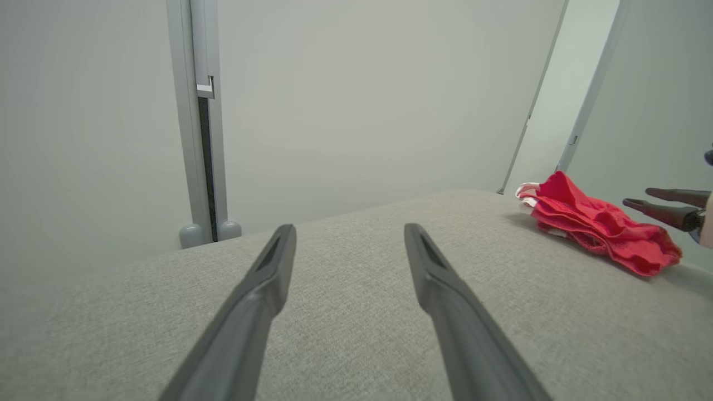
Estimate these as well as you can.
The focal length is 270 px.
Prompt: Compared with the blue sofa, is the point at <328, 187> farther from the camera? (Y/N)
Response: I don't see any blue sofa in this image.

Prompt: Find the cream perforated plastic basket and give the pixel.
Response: The camera can't see the cream perforated plastic basket from here.

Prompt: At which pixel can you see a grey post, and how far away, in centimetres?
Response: <200, 122>, 46.3 centimetres

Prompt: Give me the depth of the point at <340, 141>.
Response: 62.2 centimetres

